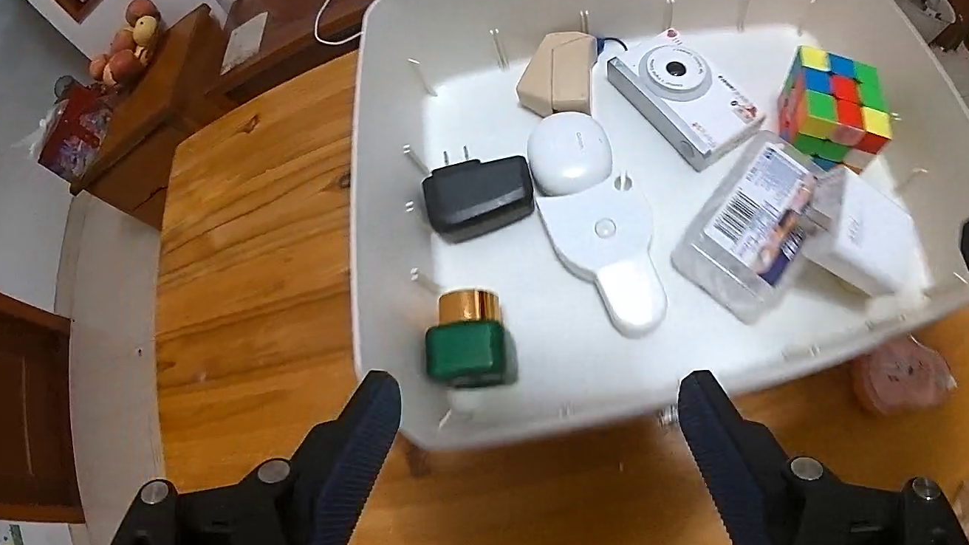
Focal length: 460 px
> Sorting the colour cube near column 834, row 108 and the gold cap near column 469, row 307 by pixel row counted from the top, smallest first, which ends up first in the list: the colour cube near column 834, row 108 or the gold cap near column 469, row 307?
the colour cube
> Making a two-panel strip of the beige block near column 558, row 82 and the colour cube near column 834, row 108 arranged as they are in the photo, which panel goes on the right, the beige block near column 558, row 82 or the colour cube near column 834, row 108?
the colour cube
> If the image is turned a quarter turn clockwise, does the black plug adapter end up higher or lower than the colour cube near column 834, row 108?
higher
